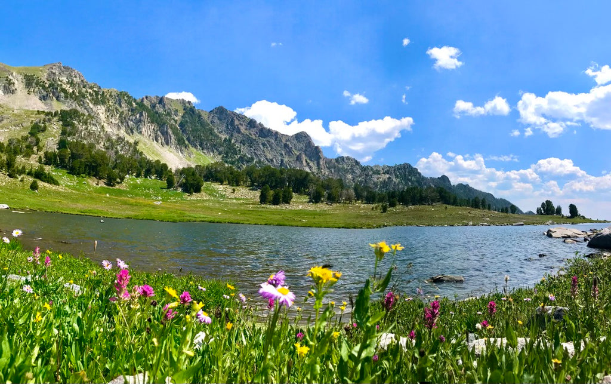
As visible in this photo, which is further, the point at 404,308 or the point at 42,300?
the point at 404,308

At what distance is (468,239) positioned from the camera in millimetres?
57250

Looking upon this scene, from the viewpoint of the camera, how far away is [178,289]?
10.8 meters

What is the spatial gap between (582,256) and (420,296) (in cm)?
2569

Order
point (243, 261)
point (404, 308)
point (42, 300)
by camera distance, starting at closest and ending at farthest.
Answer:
point (42, 300)
point (404, 308)
point (243, 261)

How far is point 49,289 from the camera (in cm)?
606

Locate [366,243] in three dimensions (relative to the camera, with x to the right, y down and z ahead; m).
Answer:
(8.81, 7.39, 44.91)

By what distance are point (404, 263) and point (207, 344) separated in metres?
26.5

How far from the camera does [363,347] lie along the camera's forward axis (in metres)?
2.14

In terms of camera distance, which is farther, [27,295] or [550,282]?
[550,282]

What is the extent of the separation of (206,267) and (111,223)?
4030cm

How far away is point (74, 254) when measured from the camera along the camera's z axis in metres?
21.5

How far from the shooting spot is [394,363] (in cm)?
254

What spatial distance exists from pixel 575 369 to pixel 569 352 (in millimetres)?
1573

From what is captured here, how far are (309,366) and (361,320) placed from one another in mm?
464

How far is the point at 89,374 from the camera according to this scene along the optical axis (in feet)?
9.29

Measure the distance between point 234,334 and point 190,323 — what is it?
186 centimetres

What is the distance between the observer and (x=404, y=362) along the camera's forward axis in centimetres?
277

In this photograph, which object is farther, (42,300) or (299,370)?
(42,300)

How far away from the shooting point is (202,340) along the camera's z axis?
10.6 feet

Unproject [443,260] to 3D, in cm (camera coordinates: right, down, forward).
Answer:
(1314, 650, 2978)

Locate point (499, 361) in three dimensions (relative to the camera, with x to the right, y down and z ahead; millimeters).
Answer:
(1758, 1528, 2822)

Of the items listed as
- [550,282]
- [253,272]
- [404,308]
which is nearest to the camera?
[404,308]
